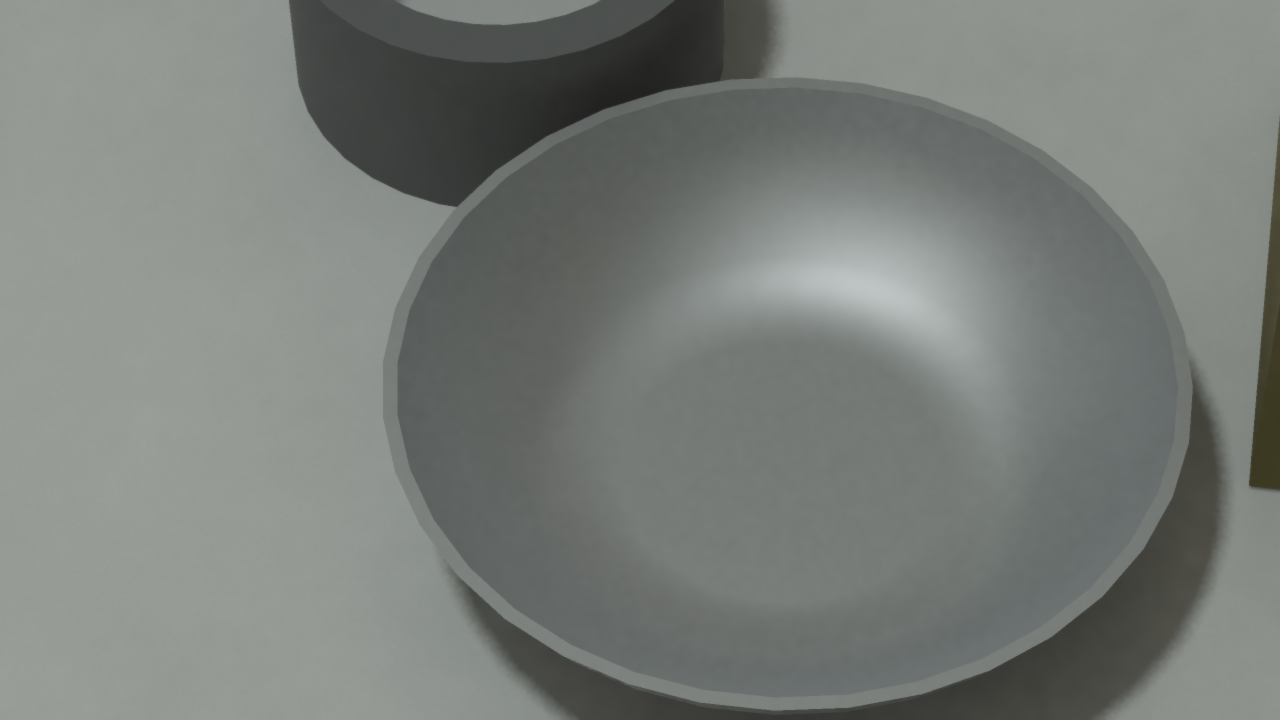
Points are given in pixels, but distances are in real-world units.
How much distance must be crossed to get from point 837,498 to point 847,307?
0.051m

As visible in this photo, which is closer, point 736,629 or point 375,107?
point 736,629

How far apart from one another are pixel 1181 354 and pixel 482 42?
16.4 cm

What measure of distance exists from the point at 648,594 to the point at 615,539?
16 millimetres

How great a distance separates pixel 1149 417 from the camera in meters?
0.831

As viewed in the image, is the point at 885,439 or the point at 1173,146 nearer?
the point at 885,439

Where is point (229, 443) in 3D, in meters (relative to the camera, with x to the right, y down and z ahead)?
(-0.087, 0.018, 0.864)

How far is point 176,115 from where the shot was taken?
0.924m

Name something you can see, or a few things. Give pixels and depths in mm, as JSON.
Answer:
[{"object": "bowl", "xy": [787, 394], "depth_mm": 865}]

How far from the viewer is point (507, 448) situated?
2.782 ft

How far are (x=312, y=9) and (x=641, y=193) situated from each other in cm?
8.2

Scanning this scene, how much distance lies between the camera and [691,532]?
843 mm

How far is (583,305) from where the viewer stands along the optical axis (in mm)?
872

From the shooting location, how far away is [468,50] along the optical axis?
0.869 m

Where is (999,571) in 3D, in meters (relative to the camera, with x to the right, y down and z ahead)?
(0.073, 0.043, 0.831)

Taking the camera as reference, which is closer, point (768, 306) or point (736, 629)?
point (736, 629)

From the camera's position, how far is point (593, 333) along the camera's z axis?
87.1 cm

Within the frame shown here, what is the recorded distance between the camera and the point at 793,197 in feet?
2.899
